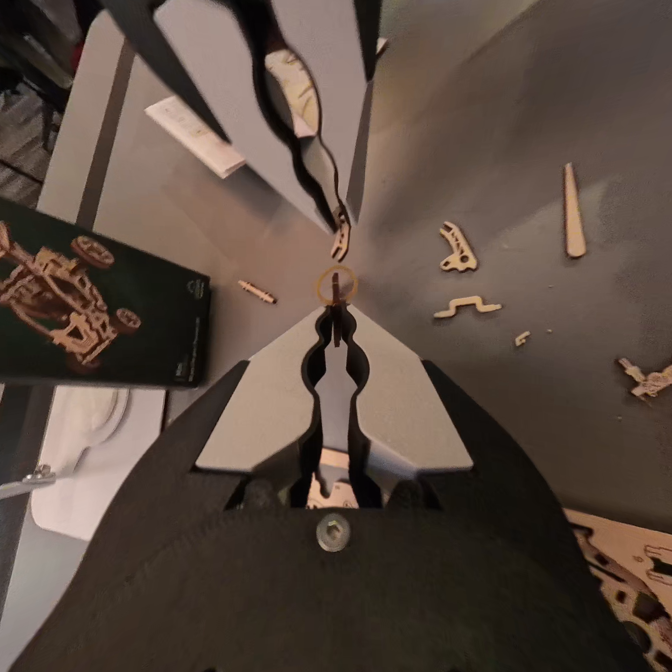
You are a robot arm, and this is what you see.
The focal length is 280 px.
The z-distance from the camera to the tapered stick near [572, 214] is 14.3 cm.
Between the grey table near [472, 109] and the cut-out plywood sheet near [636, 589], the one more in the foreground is the cut-out plywood sheet.
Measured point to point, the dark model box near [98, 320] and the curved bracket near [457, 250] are 21.8 cm apart.
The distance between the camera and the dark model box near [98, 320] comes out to 17.1 cm.
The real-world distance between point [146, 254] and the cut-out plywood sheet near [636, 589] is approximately 30.4 cm.
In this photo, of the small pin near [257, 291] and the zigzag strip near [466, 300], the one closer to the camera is the zigzag strip.
